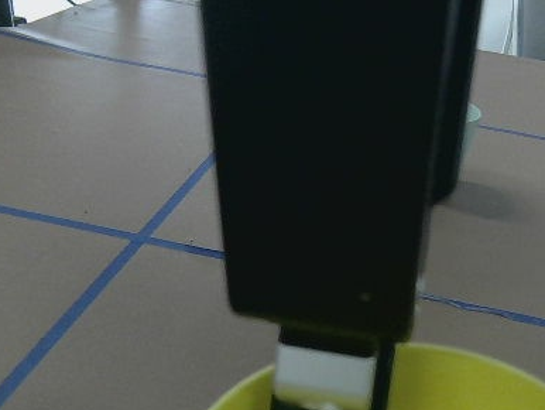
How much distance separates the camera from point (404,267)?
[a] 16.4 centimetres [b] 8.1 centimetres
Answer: b
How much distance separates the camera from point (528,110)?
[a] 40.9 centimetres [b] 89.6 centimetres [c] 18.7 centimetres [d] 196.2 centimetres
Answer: b
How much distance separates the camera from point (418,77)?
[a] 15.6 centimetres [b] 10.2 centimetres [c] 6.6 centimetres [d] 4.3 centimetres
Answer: c
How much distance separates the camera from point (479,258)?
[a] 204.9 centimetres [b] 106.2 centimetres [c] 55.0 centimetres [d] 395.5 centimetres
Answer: c
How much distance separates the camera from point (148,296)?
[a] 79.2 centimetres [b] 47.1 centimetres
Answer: b
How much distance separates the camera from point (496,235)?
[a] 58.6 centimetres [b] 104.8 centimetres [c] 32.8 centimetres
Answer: a
